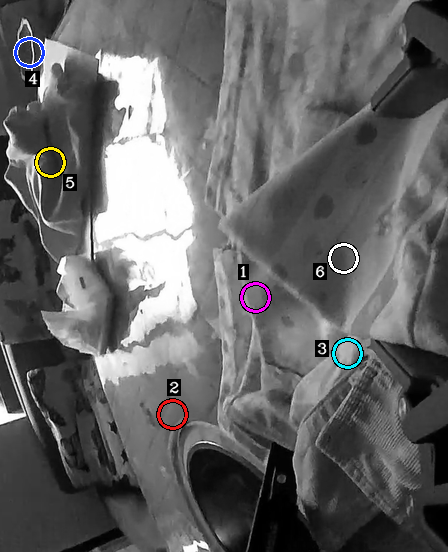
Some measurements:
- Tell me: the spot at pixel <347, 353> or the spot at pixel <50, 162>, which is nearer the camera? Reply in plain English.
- That would be the spot at pixel <347, 353>.
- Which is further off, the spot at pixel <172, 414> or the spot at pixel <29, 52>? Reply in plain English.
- The spot at pixel <29, 52>.
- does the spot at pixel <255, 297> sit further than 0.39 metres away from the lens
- No
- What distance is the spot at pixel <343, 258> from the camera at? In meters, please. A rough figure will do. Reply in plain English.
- Maybe 0.16 metres.
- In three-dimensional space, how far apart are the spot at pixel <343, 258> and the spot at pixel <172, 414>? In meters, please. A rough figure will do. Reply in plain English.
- Roughly 0.36 metres.
